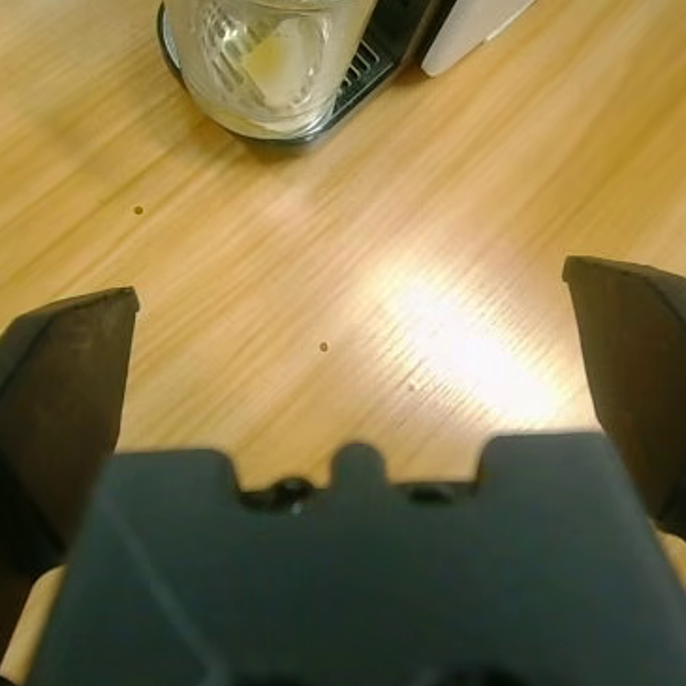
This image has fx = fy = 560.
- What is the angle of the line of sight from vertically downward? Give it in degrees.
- Around 14 degrees.
